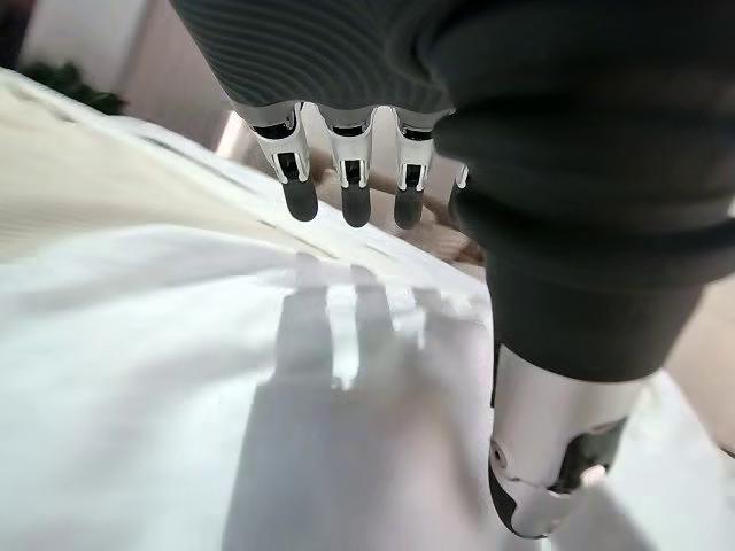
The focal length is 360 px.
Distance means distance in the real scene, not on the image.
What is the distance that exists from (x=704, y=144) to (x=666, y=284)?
25 millimetres

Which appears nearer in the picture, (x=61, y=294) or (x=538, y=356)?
(x=538, y=356)

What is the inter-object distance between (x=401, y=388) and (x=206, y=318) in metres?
0.094

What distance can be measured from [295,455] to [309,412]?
0.071 feet

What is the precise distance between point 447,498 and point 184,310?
13.2cm

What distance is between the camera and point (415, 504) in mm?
128

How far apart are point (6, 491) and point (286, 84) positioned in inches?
4.74

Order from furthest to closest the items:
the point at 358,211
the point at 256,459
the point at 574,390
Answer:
the point at 358,211
the point at 256,459
the point at 574,390

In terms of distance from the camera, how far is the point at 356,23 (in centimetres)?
6.2

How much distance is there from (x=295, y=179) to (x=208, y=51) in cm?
6.3

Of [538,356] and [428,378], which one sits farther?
[428,378]

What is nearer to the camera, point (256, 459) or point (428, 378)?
point (256, 459)

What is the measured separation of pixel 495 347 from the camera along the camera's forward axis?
0.073 m

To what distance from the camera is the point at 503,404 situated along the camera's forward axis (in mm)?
73

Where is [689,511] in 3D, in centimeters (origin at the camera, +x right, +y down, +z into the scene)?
(16.3, 11.2, 18.2)

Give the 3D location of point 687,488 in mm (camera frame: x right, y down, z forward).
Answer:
(177, 109, 200)

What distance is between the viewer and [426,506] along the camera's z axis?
131 mm

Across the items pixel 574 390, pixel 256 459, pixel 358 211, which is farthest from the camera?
pixel 358 211

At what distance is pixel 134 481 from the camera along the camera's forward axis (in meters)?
0.123

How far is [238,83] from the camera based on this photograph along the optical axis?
0.097 m

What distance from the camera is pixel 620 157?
47 millimetres

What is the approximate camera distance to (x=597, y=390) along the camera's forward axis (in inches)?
2.46

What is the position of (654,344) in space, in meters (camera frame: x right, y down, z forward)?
(0.054, 0.010, 0.069)
